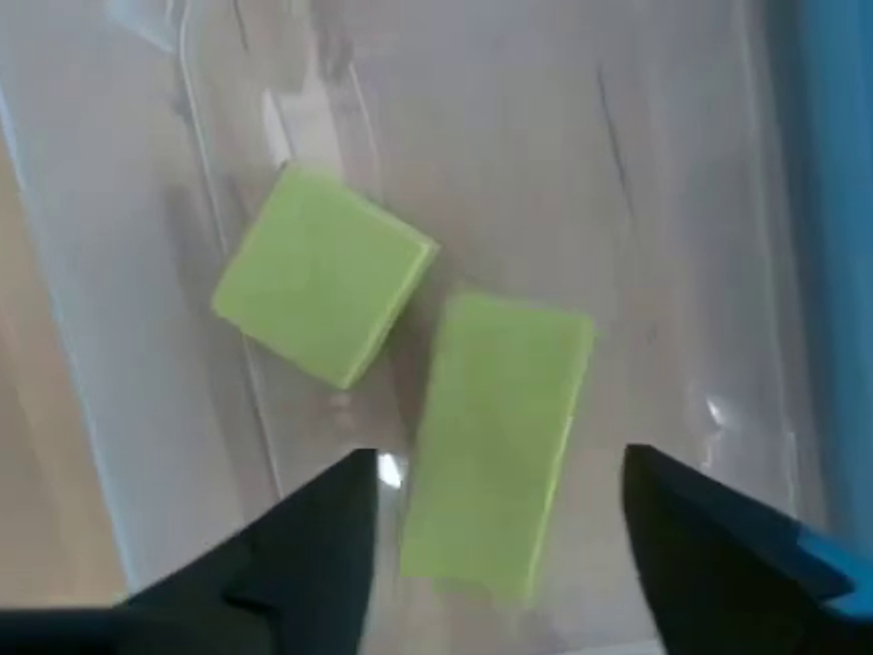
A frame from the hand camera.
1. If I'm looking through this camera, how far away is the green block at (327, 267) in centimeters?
11.7
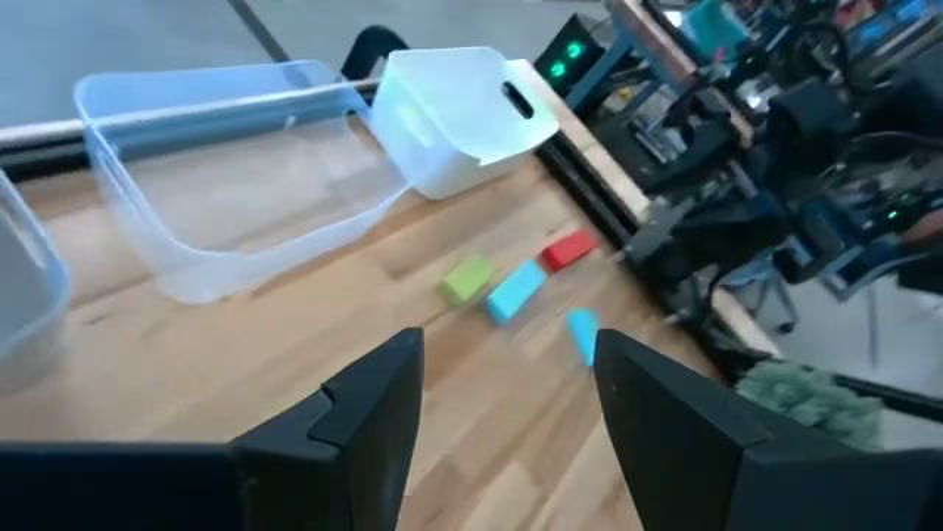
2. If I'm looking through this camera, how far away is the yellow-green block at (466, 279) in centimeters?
45.2
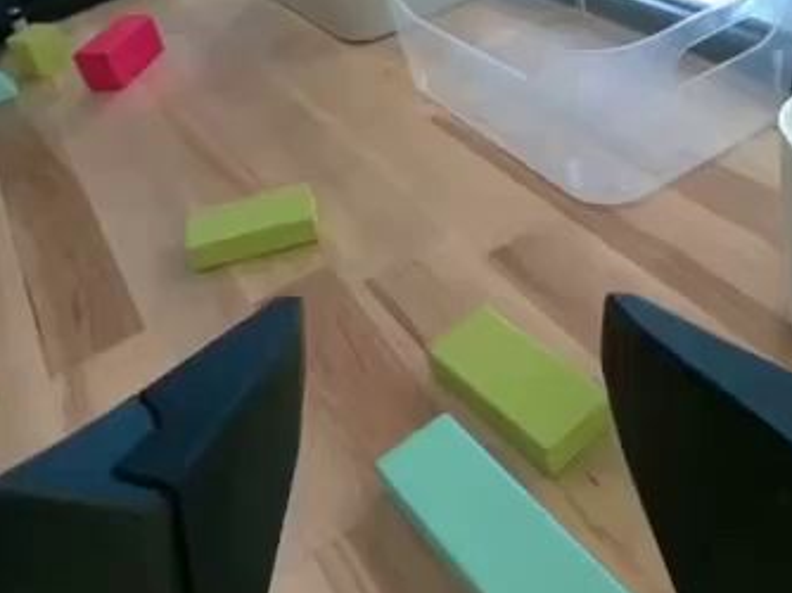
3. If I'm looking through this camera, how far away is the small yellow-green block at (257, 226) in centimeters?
35.7
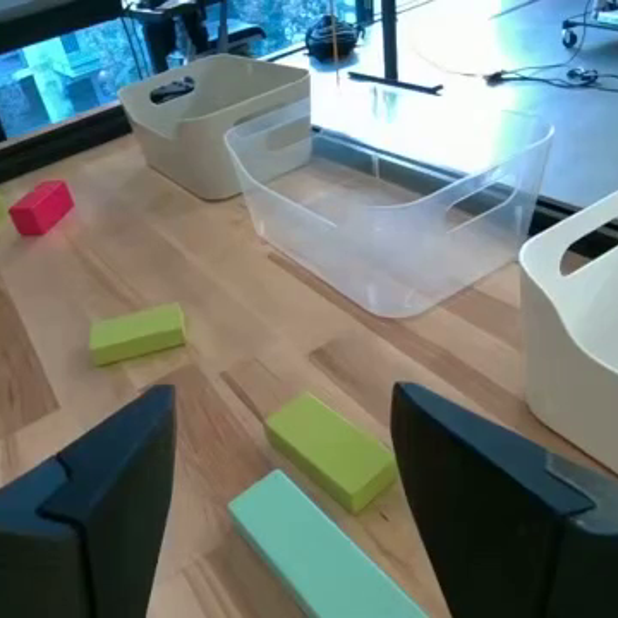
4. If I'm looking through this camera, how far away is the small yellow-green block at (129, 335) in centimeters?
35.8
